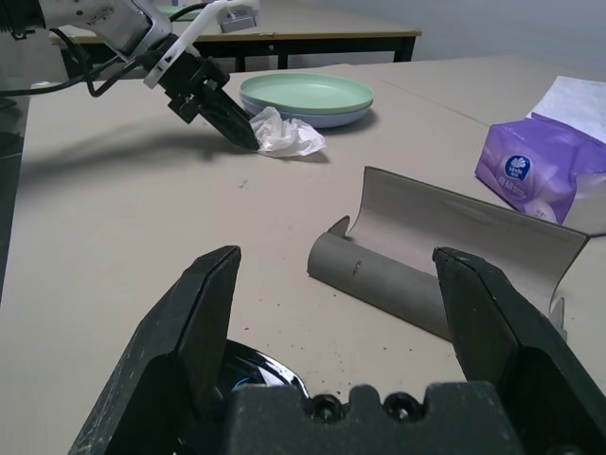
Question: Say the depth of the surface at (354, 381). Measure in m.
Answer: 0.191m.

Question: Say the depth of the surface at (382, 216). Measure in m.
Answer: 0.301m.

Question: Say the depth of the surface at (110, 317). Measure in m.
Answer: 0.210m.

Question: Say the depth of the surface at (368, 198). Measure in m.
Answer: 0.299m.

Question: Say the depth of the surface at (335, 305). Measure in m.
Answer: 0.234m.

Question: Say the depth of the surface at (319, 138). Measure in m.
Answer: 0.397m.

